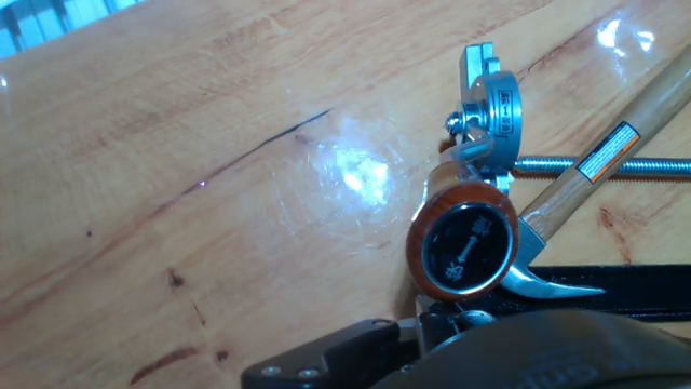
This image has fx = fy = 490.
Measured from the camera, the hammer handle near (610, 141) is 15.1 in away.
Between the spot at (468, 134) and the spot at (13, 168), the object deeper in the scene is the spot at (13, 168).
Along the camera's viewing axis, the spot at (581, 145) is 16.9 in out.
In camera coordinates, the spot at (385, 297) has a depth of 16.3 in.
